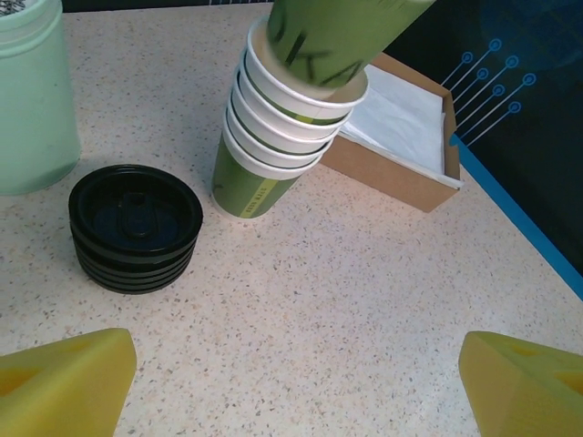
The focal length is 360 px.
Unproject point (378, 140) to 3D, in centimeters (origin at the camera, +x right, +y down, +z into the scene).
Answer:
(10.4, -9.2, 42.2)

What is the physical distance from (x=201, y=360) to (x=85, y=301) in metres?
0.102

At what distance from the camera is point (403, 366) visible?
0.354 m

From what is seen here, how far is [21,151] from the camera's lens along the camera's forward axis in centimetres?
25.9

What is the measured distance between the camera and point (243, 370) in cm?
29.5

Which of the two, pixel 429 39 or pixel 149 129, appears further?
pixel 429 39

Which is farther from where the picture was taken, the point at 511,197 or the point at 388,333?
the point at 511,197

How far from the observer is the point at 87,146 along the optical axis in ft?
1.108

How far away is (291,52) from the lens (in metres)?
0.199

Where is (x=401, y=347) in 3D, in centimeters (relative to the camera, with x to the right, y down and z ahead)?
(11.3, 13.3, 36.4)

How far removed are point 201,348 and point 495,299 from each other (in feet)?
1.219

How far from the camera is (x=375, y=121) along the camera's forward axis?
1.480 feet

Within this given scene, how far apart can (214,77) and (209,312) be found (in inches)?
11.75

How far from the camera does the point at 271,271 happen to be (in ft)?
1.144

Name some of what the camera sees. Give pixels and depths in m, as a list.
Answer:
- tabletop (364,273): 0.392 m

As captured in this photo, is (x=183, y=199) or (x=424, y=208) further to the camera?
(x=424, y=208)

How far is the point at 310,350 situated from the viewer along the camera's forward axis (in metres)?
0.326

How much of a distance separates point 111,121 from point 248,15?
30.8 cm
